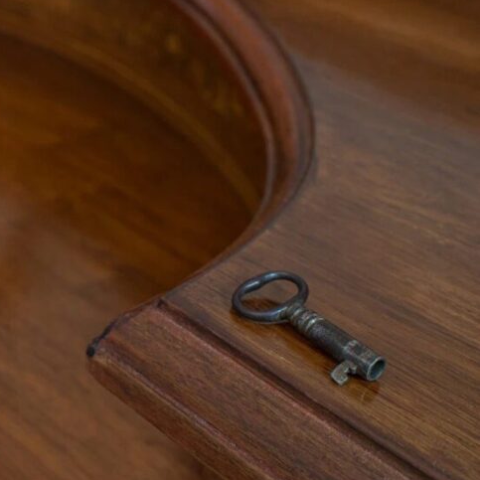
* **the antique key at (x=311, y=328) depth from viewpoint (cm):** 39.5
